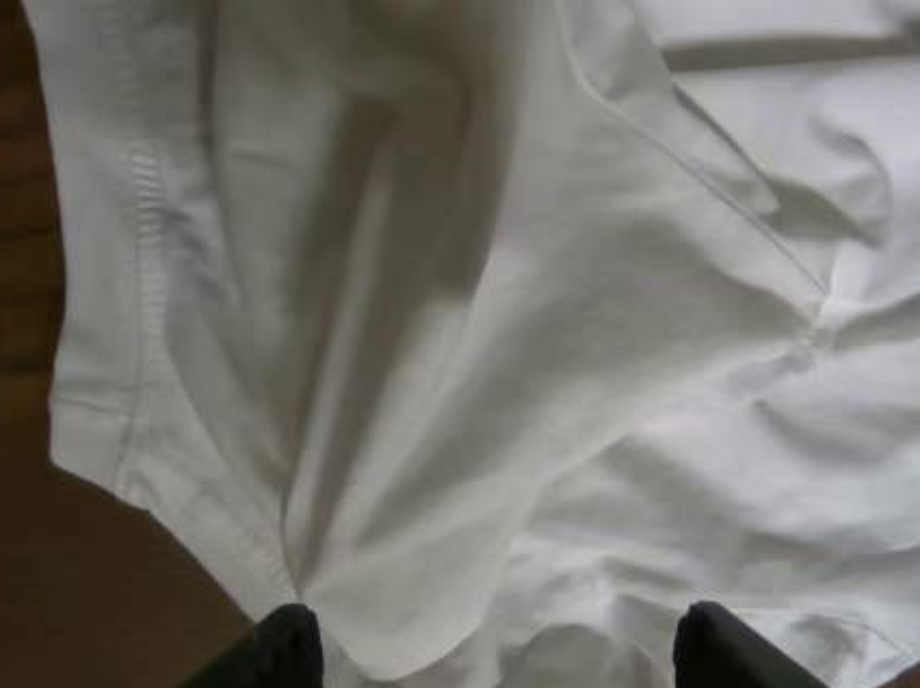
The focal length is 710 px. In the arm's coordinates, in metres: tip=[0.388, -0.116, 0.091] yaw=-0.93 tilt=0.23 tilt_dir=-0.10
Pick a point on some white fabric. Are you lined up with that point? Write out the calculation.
White fabric: at (618, 310)
Spot straight below the gripper: (451, 448)
Error right in the image ≈ 0.041 m
Error up in the image ≈ 0.031 m
Image right, in the arm's axes = (cos(yaw), sin(yaw)) = (cos(-0.93), sin(-0.93)) = (0.598, -0.802)
Image up, in the arm's axes = (-sin(yaw), cos(yaw)) = (0.802, 0.598)
Move = error right * image right + error up * image up = 0.041 * (0.598, -0.802) + 0.031 * (0.802, 0.598) = (0.049, -0.014) m
Target = tip + move = (0.388, -0.116) + (0.049, -0.014) = (0.437, -0.130) m
Length of the move = sqrt(0.049^2 + (-0.014)^2) = 0.051 m
Lined up (within 0.02 m)? 0.051 >= 0.02, so no
